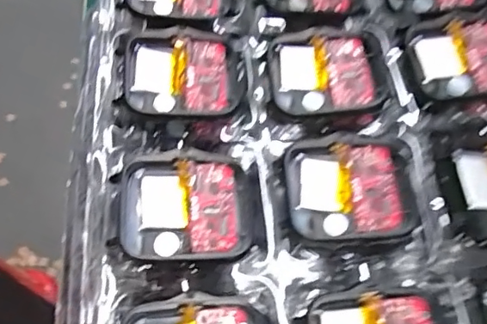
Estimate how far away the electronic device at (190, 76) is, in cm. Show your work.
Edge pixels: (123, 75), (240, 75)
Real size ≈ 4.5 cm
Size in the image = 240 − 123 = 117 px
Focal length ≈ 530 px
Distance = focal length × real size / size in the image = 530 × 4.5 / 117 = 20.4 cm
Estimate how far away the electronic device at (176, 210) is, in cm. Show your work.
Edge pixels: (119, 209), (244, 209)
Real size ≈ 4.1 cm
Size in the image = 244 − 119 = 125 px
Distance = focal length × real size / size in the image = 530 × 4.1 / 125 = 17.4 cm
